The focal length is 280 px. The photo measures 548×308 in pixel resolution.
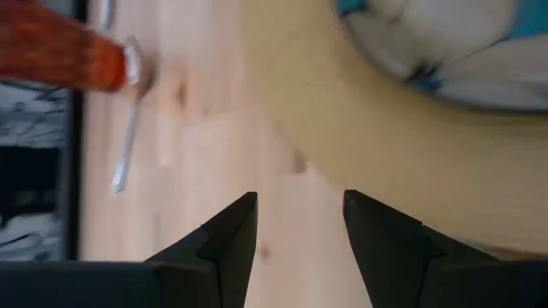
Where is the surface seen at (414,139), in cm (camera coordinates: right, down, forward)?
(7.9, -1.0, 15.7)

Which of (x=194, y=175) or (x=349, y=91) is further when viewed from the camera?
(x=194, y=175)

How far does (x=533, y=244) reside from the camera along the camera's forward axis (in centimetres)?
12.6

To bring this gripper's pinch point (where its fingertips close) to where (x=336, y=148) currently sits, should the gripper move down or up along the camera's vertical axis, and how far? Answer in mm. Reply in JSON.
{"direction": "up", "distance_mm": 25}

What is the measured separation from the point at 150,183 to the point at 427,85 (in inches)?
11.00

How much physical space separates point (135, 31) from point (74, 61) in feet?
0.270

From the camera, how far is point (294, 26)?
0.209 m

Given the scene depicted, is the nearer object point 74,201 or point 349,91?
point 349,91

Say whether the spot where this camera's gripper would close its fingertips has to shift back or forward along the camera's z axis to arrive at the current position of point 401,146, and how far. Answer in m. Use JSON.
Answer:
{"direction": "forward", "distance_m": 0.051}

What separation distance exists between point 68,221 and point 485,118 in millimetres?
478

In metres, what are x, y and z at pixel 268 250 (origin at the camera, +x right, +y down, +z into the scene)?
(-0.006, 0.071, 0.210)

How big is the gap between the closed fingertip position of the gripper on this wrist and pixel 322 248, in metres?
0.090

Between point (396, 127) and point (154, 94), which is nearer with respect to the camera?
point (396, 127)

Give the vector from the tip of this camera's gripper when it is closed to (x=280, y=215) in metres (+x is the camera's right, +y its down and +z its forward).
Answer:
(-0.007, 0.024, 0.097)

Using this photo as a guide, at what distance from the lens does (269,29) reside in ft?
0.733

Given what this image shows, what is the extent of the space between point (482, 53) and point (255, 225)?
13.4 cm

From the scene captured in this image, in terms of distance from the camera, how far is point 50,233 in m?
0.430

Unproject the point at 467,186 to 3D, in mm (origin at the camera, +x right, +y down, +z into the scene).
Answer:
(98, 15, 141)

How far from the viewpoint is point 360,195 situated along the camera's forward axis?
0.327 feet

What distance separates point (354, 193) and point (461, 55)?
0.318 ft

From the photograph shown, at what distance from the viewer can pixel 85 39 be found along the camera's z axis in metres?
0.308

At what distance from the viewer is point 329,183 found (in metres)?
0.186

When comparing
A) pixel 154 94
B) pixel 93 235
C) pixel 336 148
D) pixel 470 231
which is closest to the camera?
pixel 470 231

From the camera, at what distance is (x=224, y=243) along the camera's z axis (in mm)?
65

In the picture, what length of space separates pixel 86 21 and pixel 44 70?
0.609ft

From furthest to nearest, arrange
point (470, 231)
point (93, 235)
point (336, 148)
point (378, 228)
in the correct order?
point (93, 235), point (336, 148), point (470, 231), point (378, 228)

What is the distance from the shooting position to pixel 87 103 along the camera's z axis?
409 millimetres
